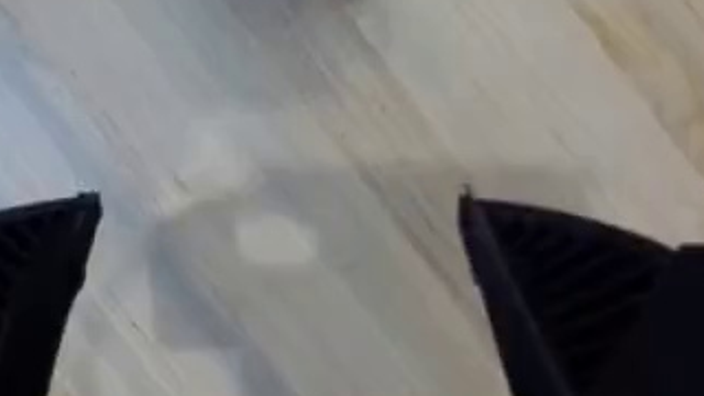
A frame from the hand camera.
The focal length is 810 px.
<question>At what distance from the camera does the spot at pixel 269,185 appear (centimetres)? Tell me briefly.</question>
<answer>40.6 cm or so.</answer>
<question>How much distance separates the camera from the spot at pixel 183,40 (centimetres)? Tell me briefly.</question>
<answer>Roughly 39.7 cm from the viewpoint.</answer>
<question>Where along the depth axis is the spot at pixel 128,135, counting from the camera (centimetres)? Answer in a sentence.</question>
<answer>The camera is 39.9 cm from the spot at pixel 128,135.</answer>
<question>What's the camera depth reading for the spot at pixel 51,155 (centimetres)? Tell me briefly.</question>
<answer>39.7 cm, roughly.</answer>
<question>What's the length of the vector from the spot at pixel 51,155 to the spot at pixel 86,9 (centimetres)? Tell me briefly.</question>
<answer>Best guess: 7.6 cm.</answer>
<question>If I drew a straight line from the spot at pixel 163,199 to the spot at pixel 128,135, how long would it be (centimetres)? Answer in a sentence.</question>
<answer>That's roughly 3.7 cm.</answer>
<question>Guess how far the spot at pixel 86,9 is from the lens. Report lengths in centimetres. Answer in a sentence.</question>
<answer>That's 39.3 cm.</answer>
